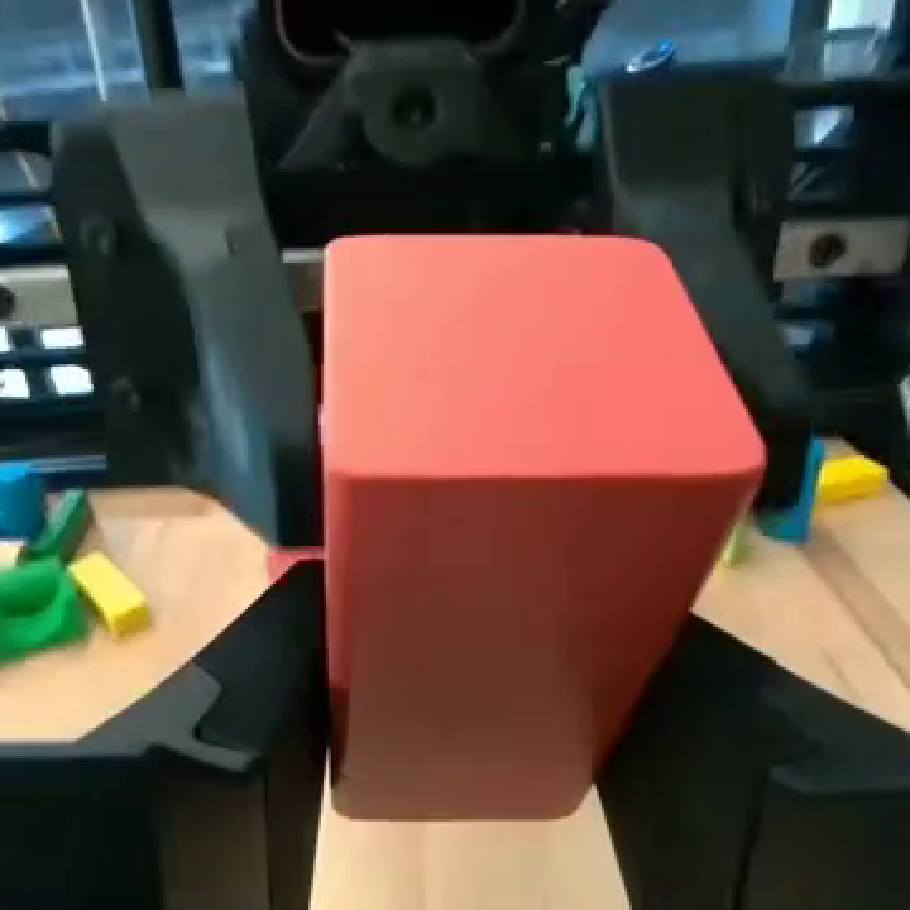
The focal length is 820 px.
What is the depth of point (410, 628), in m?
0.066
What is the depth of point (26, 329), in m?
0.150
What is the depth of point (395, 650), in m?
0.068
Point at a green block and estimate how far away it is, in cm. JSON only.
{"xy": [21, 602], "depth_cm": 47.7}
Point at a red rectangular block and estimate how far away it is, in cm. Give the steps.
Pixel: (542, 446)
Opposite edges: (327, 527), (729, 527)
Size in the image = 729 - 327 = 402 px
True size ≈ 2.8 cm
Depth = focal length * true size / size in the image = 820 * 2.8 / 402 = 5.7 cm
